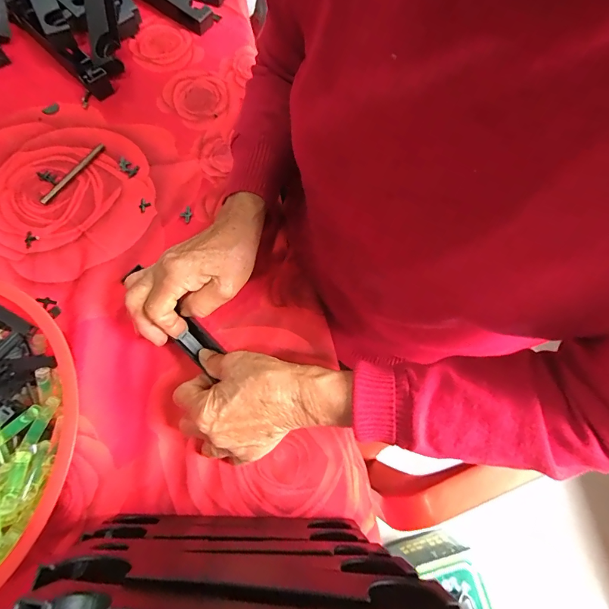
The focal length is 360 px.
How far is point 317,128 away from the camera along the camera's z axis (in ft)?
0.777

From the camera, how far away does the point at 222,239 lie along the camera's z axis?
297 millimetres

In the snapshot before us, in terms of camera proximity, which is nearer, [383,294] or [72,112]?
[383,294]

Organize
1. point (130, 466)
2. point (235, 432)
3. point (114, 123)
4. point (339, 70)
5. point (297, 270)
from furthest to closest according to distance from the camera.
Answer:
point (114, 123), point (297, 270), point (130, 466), point (235, 432), point (339, 70)

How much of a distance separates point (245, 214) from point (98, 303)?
0.558 ft

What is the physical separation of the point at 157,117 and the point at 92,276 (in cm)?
23.3

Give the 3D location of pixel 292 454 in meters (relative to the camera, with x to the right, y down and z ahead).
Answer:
(-0.012, 0.130, 0.329)

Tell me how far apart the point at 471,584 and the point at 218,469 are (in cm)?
61.6

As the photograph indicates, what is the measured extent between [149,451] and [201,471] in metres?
0.050

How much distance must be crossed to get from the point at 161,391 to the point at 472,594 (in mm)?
683

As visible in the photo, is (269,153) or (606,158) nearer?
(606,158)

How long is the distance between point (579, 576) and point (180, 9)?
1.329 metres

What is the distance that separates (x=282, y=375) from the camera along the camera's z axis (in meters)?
0.266

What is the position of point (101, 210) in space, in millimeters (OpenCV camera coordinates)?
(-224, -104, 385)

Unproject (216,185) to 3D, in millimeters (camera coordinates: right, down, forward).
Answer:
(-103, -138, 407)

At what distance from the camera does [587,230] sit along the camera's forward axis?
0.156 m

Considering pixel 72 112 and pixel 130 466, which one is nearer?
pixel 130 466

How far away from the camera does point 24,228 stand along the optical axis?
0.373 meters

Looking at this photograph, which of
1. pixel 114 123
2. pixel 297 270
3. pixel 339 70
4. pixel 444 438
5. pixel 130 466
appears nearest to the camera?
pixel 339 70

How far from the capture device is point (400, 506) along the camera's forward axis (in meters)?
0.390

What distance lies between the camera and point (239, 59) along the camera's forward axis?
480mm

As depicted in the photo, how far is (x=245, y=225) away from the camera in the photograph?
0.308 m

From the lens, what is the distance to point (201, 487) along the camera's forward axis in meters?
0.317
